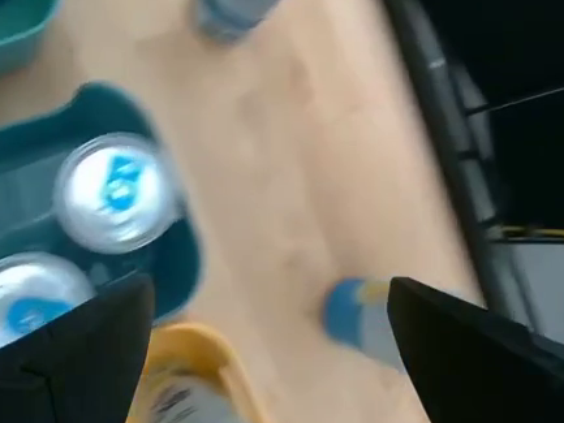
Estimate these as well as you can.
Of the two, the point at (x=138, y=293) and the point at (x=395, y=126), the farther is the point at (x=395, y=126).
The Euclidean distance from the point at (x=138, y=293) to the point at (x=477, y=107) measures 1913 millimeters.
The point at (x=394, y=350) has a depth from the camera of 305 millimeters.
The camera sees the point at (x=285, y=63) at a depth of 382 millimeters.
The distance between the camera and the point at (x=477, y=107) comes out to 1771 millimeters.
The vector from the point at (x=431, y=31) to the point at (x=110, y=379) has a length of 1871 millimeters.
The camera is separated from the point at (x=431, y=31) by 1692 millimeters.
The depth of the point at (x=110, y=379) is 74 millimeters.
